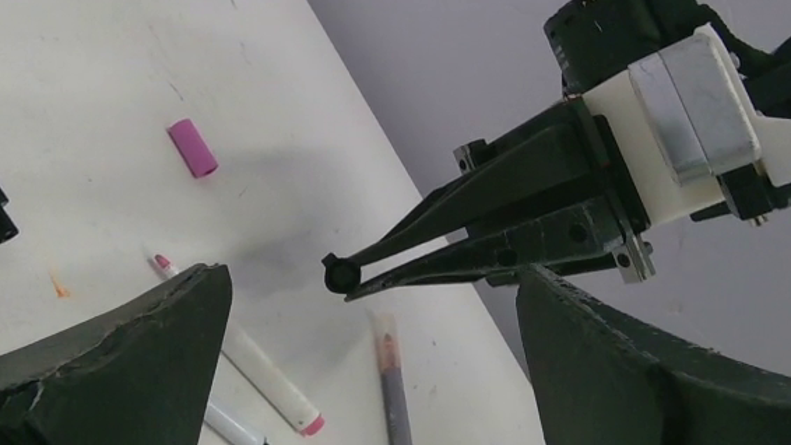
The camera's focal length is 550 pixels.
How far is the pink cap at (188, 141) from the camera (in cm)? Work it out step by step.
Actual span: about 3.1 cm
Edges: (177, 122), (208, 174)
Span in the image = sqrt((208 - 177)^2 + (174 - 122)^2) = 61 px
Depth = focal length * actual span / span in the image = 550 * 3.1 / 61 = 28.0 cm
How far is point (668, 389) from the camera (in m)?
0.071
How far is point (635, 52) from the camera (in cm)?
26.8
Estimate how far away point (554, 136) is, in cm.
21.1
